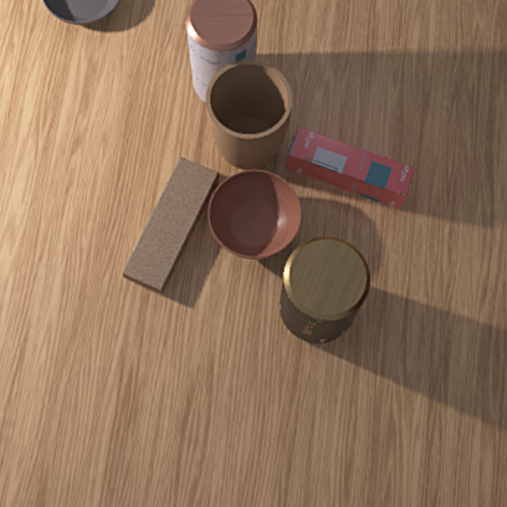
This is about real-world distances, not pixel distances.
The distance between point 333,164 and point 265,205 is 8.0 cm.
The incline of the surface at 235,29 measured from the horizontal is 0 deg.
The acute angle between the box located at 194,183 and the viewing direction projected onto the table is 22 deg.
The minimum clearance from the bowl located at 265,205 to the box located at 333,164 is 2.4 cm.
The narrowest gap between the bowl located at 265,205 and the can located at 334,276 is 2.1 cm.
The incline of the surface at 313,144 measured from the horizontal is 0 deg.
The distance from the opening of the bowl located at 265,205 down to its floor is 3.3 cm.
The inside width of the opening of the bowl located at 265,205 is 8.7 cm.
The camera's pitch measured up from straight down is 17 deg.
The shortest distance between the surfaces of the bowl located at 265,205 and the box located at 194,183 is 1.3 cm.
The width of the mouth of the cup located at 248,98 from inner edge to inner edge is 7.2 cm.
